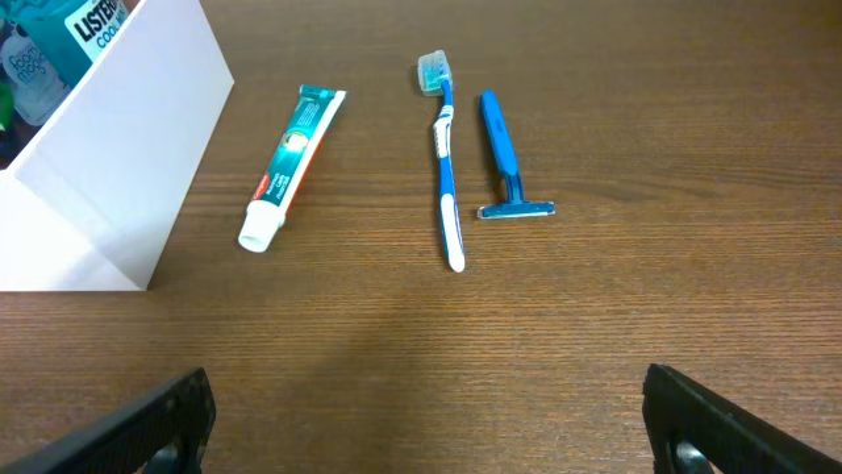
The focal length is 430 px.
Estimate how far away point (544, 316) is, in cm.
21.8
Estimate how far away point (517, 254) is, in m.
0.241
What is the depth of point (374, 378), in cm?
20.3
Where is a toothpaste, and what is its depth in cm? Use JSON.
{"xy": [320, 100], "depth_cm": 31.0}
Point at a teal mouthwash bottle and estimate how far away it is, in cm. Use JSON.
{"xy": [71, 26], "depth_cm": 21.4}
